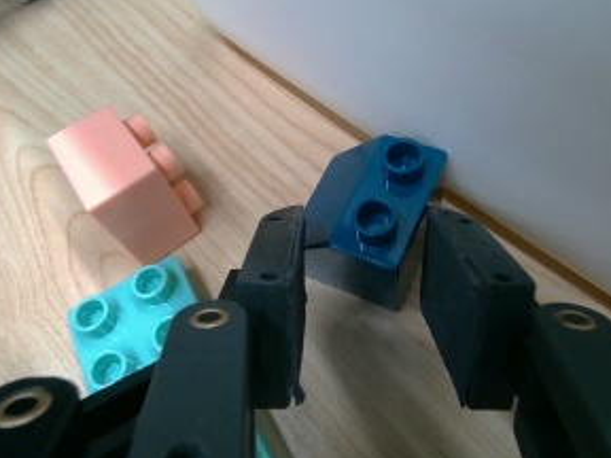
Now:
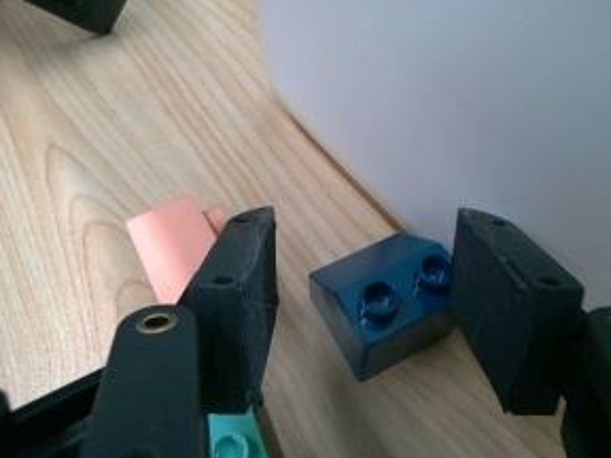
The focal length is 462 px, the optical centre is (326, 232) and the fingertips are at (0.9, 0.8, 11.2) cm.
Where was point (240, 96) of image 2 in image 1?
[172, 30]
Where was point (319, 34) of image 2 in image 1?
out of view
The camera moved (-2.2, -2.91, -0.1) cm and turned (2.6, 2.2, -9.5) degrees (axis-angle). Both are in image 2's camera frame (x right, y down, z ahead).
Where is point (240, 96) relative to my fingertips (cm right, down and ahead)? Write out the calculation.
Match in image 1: (172, 30)
Lens distortion: small
Corrected for the turn = (172, 30) rotated by (-2.6, -2.2, 9.5) degrees = (189, 28)
Shift in y = 28 − 96 = -68 px
Pixels from centre = 28 − 232 = -204 px
Depth = (focal length × move down − pixels from centre × move ahead) / shift = (462 × (-2.91) − (-204) × (-0.1)) / (-68) = (-1344.42 − 20.4) / (-68) = -1364.82 / (-68) = 20.1 cm
Right of the camera = (x − centre x) × depth / focal length = (240 − 326) × 20.1 / 462 = -3.7 cm
Down from the camera = (y − centre y) × depth / focal length = (96 − 232) × 20.1 / 462 = -5.9 cm
From the fingertips = (right, down, depth) − fingertips = (-3.7, -5.9, 20.1) − (0.9, 0.8, 11.2) = (-4.6, -6.7, 8.9) cm
Would the fingertips close on that exact spot? no
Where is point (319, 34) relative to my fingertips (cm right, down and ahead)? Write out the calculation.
Match in image 1: out of view, so can't triangulate
Estimated depth ≈ 12.9 cm
Right of the camera = (x − centre x) × depth / focal length = (319 − 326) × 12.9 / 462 = -0.2 cm
Down from the camera = (y − centre y) × depth / focal length = (34 − 232) × 12.9 / 462 = -5.5 cm
From the fingertips = (right, down, depth) − fingertips = (-0.2, -5.5, 12.9) − (0.9, 0.8, 11.2) = (-1.1, -6.3, 1.7) cm
Would the fingertips close on that exact spot? no
